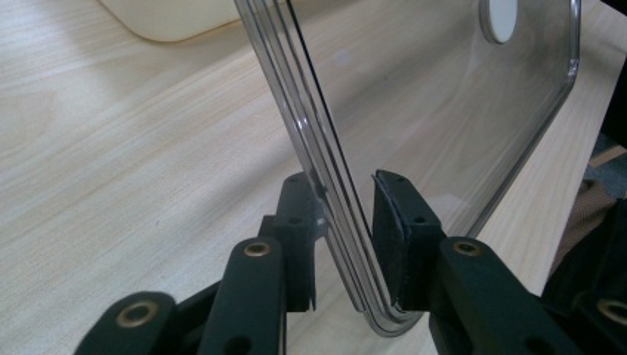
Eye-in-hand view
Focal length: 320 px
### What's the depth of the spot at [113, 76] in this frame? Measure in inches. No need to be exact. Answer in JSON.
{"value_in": 7}

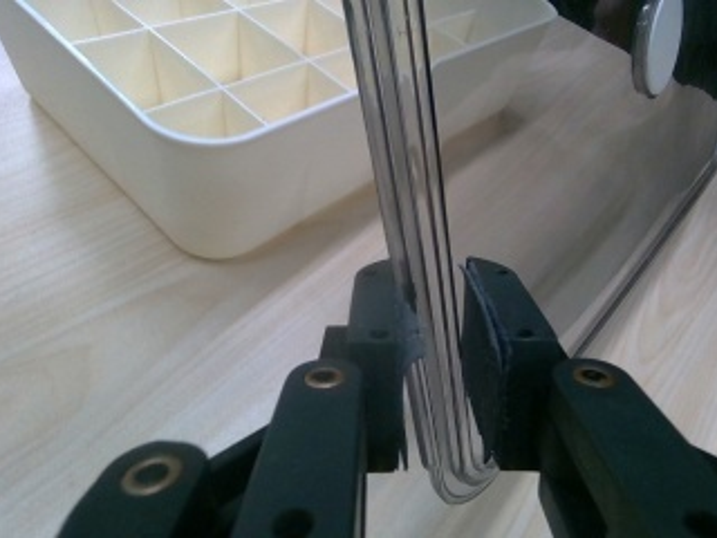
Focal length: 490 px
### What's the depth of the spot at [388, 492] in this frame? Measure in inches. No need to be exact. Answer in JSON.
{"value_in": 7}

